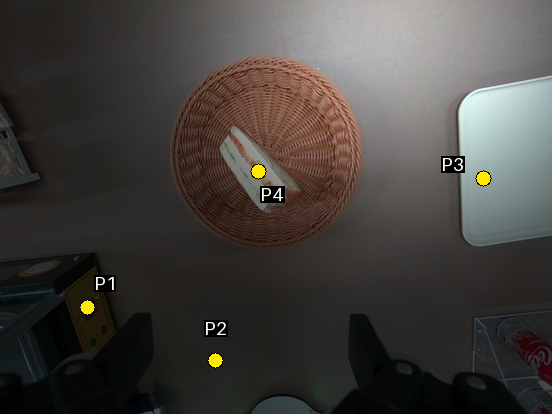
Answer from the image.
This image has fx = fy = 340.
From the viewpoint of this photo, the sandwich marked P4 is 19 inches away.
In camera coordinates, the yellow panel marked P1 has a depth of 23 inches.
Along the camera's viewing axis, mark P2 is 27 inches out.
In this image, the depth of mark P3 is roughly 22 inches.
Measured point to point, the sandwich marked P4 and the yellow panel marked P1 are 15 inches apart.
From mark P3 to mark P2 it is 24 inches.
